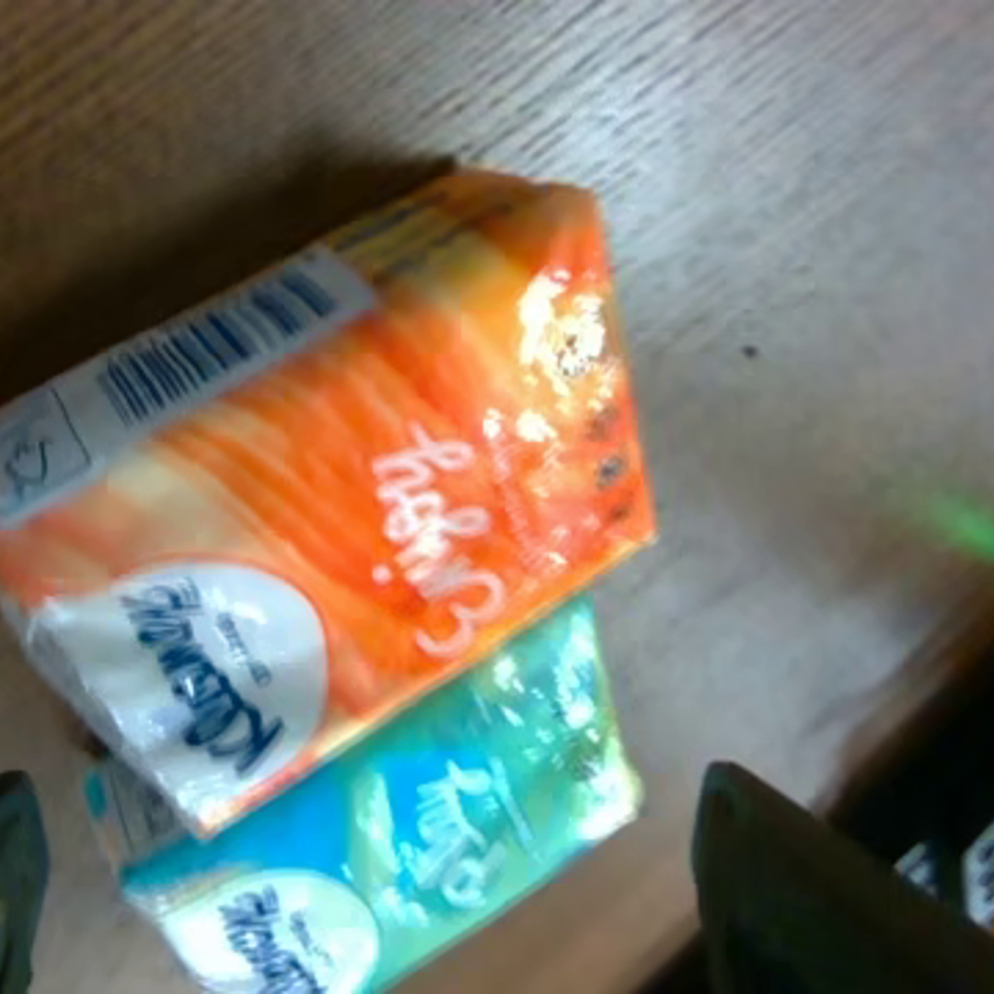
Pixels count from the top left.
<question>If the frame stays fixed, which way must the picture move to put the printed barcode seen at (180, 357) in the centre, left or right? Answer in JSON.</question>
<answer>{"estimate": "right"}</answer>
<question>To drag a selection box from the center of the printed barcode to the center of the small crinkled packet seen at (448, 813) in top-origin pixel coordinates, would the y displacement be negative or positive? Answer in JSON.</question>
<answer>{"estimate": "positive"}</answer>
<question>Suppose the frame were flipped horizontally; would the small crinkled packet seen at (448, 813) then be rightward of the printed barcode? Answer in JSON.</question>
<answer>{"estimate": "no"}</answer>
